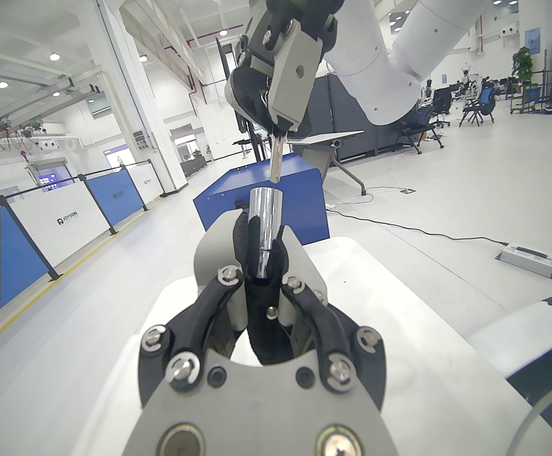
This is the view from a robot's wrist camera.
Q1. How far away does the spot at 481,179 sit from the point where this was shot?
A1. 6.8 feet.

Q2. Work out how much farther the spot at 113,37 lies from the camera than the spot at 292,122 does.
A2. Estimated 11.8 feet.

Q3. Which is more close to camera, the spot at 407,145 or the silver metal key at 276,160?
A3. The silver metal key at 276,160, by the look of it.

